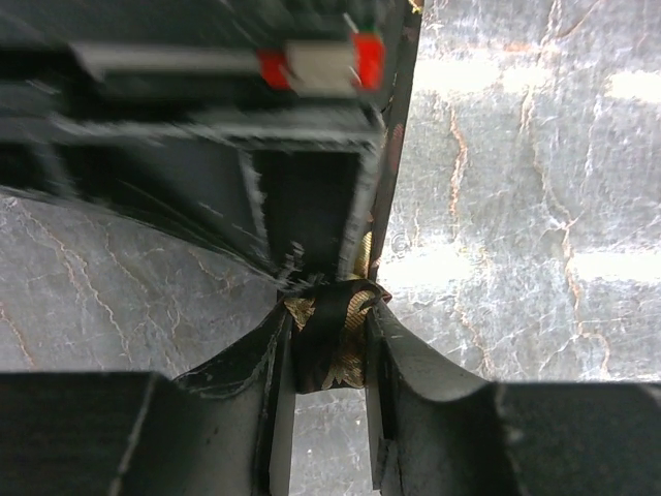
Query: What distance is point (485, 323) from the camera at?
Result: 17.5 cm from the camera.
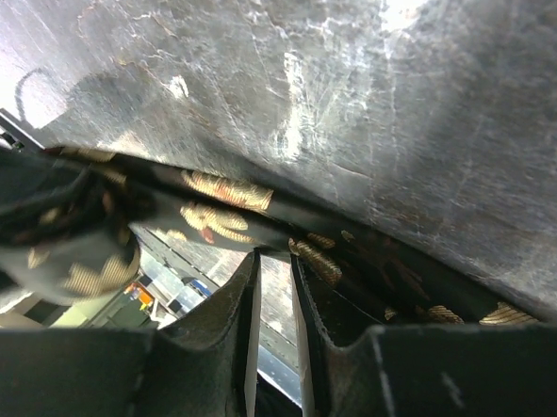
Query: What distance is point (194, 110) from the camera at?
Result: 12.2 cm from the camera.
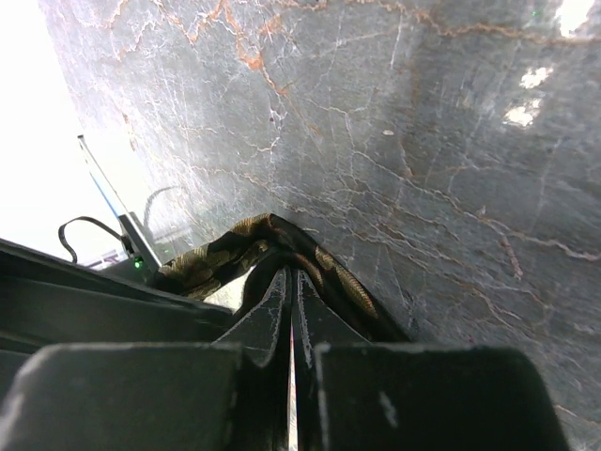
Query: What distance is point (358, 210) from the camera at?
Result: 11.4 cm from the camera.
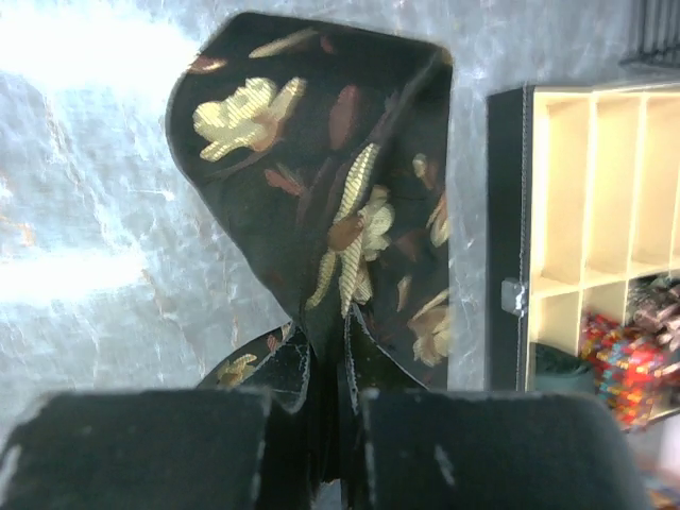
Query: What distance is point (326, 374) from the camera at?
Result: 8.8 cm from the camera.
